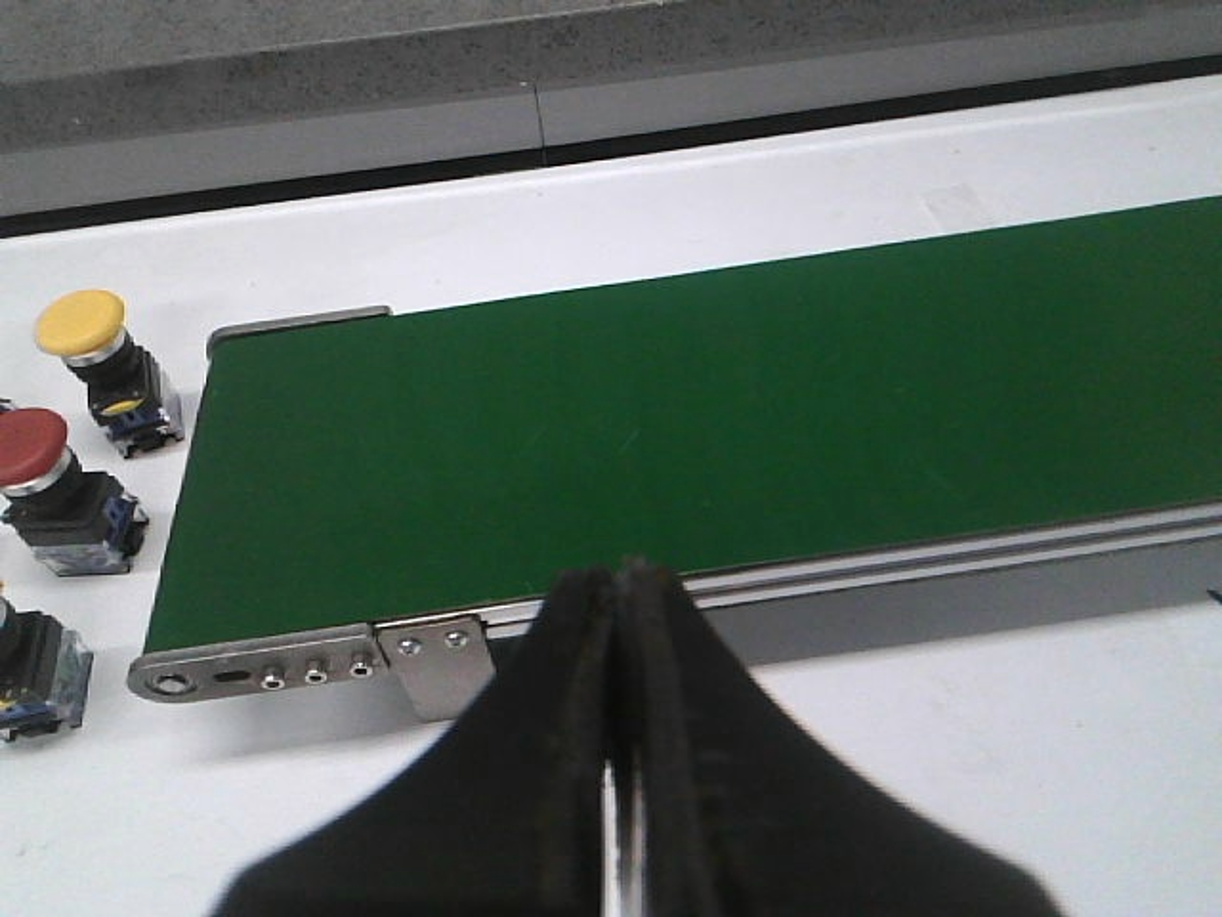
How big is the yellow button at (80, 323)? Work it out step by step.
Real span ≈ 3.6 cm
Opposite edges: (37, 323), (121, 323)
Span in the image = 121 − 37 = 84 px
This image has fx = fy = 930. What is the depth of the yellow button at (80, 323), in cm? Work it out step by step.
Depth = focal length × real span / span in the image = 930 × 3.6 / 84 = 39.9 cm
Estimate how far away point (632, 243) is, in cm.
52.9
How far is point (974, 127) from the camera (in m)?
0.577
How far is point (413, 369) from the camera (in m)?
0.381
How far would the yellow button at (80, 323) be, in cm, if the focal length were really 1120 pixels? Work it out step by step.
Depth = focal length × real span / span in the image = 1120 × 3.6 / 84 = 48.0 cm
